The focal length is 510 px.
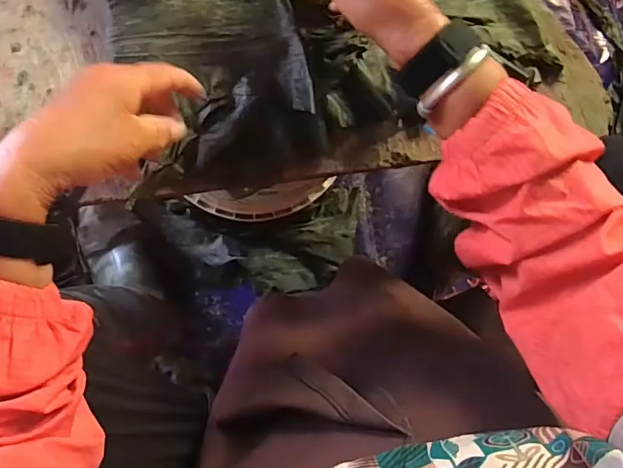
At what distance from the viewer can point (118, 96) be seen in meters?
0.28

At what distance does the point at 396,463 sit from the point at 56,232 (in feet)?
2.84

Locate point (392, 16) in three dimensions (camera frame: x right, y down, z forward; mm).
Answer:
(57, -137, 304)

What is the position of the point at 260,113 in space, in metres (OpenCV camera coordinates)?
(-0.039, -0.094, 0.388)

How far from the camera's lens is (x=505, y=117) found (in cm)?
29.6

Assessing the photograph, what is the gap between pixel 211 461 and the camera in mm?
340

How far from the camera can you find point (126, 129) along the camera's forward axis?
0.28 m

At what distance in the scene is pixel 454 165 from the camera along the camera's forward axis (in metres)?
0.33

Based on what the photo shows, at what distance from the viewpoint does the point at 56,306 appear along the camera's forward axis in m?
0.27

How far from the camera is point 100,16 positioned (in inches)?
14.63

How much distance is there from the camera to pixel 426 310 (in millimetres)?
452

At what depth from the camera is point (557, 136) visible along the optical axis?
28.7cm

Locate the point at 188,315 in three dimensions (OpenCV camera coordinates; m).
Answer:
(-0.185, 0.128, 0.758)
